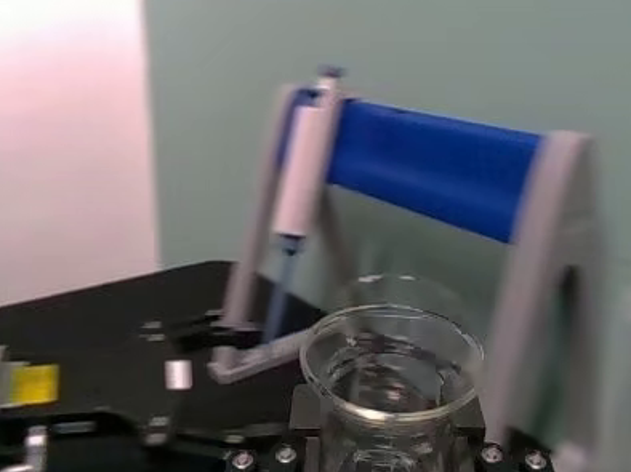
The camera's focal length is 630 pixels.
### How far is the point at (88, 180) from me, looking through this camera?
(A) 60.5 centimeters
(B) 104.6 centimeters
(B) 104.6 centimeters

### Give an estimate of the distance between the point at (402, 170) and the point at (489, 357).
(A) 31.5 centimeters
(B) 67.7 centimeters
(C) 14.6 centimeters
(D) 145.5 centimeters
(C) 14.6 centimeters

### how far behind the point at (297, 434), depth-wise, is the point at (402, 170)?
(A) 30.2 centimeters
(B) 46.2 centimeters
(A) 30.2 centimeters

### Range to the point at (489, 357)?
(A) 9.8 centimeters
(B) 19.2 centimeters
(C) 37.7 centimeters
(C) 37.7 centimeters

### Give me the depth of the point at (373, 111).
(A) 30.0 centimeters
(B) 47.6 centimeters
(B) 47.6 centimeters

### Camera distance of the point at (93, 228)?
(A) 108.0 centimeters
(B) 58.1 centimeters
(A) 108.0 centimeters

